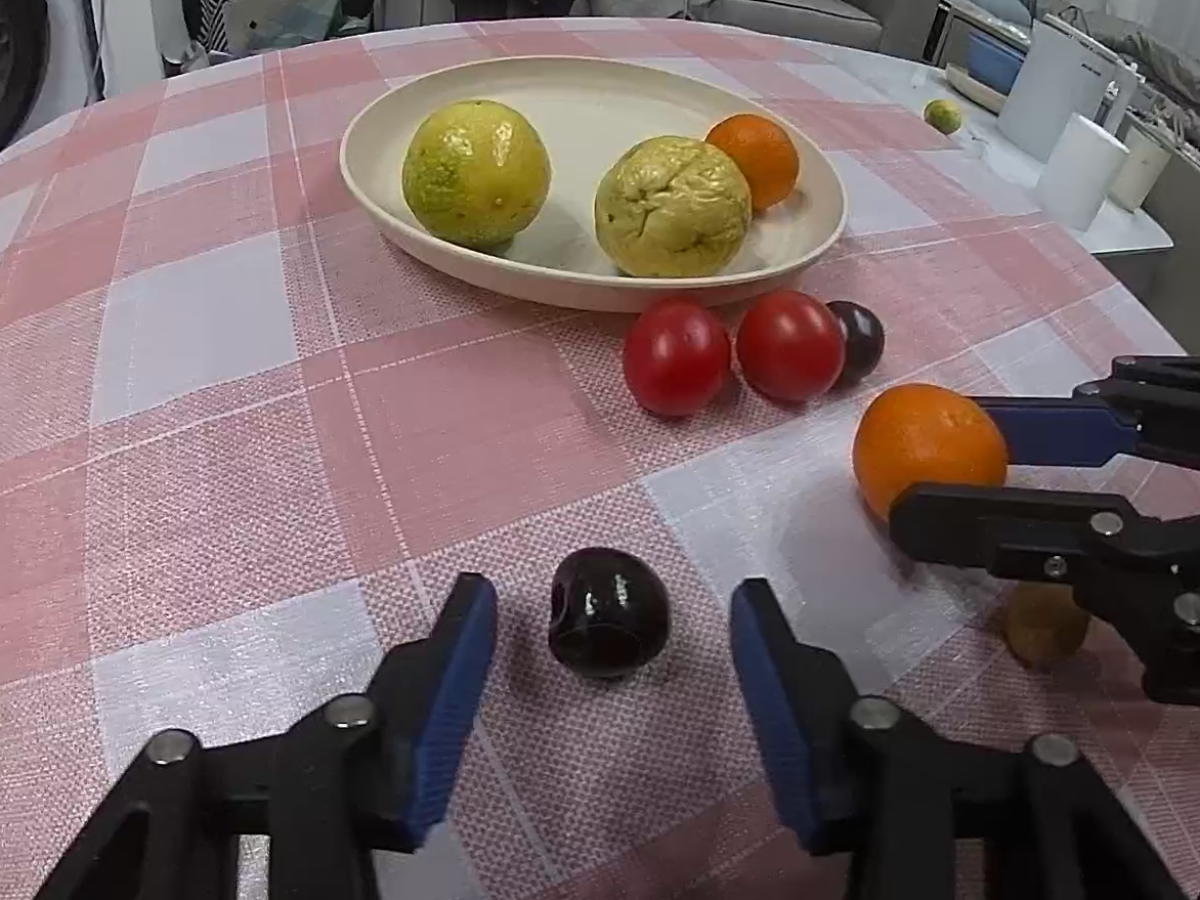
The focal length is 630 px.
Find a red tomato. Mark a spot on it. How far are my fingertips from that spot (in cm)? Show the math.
Where the fingertips would meet: pixel (611, 593), depth ≈ 13.1 cm
Red tomato: pixel (677, 351), depth ≈ 15.6 cm
Ahead = object depth - fingertip depth = 15.6 - 13.1 = 2.5 cm
Right of the fingertips ≈ 1.6 cm
Down from the fingertips ≈ -5.4 cm
Total distance = √(ahead² + right² + down²) = √(2.5² + 1.6² + (-5.4)²) = 6.2 cm
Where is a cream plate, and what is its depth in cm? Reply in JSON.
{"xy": [591, 112], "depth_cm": 28.2}
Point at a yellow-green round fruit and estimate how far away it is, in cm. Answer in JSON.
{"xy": [477, 167], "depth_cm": 17.0}
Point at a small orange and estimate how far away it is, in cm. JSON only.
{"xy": [768, 158], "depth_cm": 22.0}
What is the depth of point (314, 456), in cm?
14.7
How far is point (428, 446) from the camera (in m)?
0.155
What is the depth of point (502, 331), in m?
0.185
